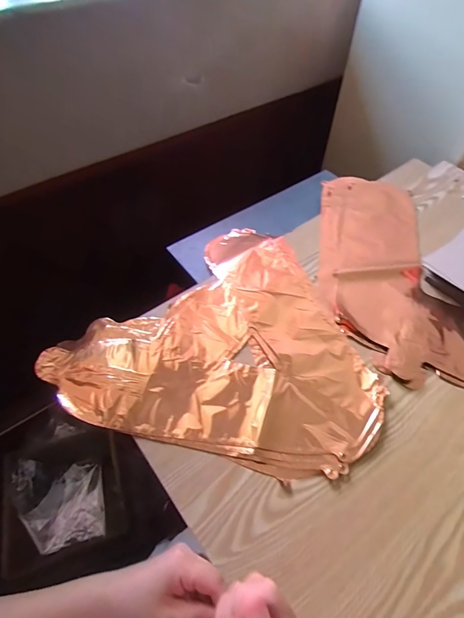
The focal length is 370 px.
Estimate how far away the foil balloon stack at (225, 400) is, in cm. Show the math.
Opposite edges: (63, 409), (294, 252)
Physical span ≈ 37.3 cm
Apparent span = √((294 − 63)² + (409 − 252)²) = 279 px
Distance = focal length × physical span ÷ apparent span = 370 × 37.3 ÷ 279 = 49.5 cm
